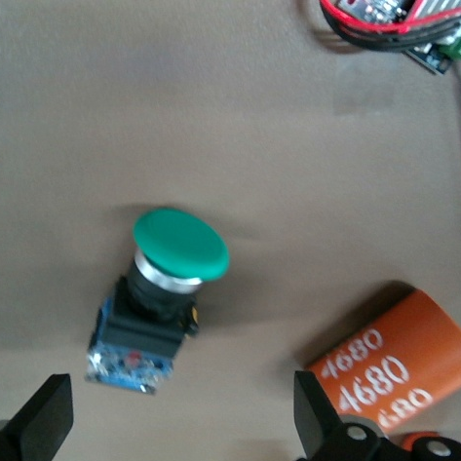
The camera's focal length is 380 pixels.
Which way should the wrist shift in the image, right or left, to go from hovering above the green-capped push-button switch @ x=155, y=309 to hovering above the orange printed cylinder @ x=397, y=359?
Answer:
Right
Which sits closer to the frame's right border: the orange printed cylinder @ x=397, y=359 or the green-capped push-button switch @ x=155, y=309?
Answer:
The orange printed cylinder
